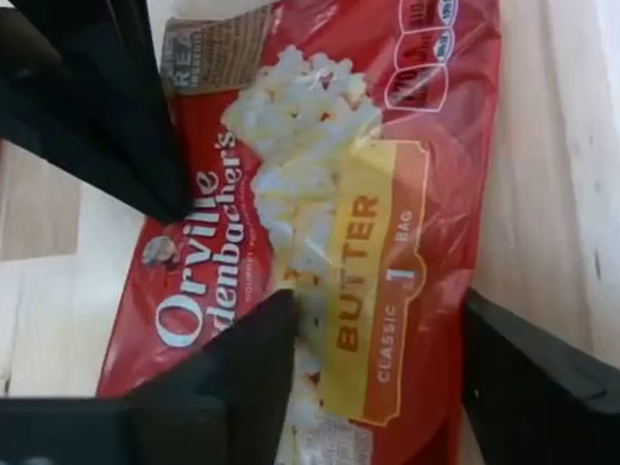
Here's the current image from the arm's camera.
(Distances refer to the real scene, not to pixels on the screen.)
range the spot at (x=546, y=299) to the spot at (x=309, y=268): 5.1 centimeters.
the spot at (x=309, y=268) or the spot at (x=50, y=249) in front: The spot at (x=309, y=268).
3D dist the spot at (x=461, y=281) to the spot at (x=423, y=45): 5.4 centimeters.
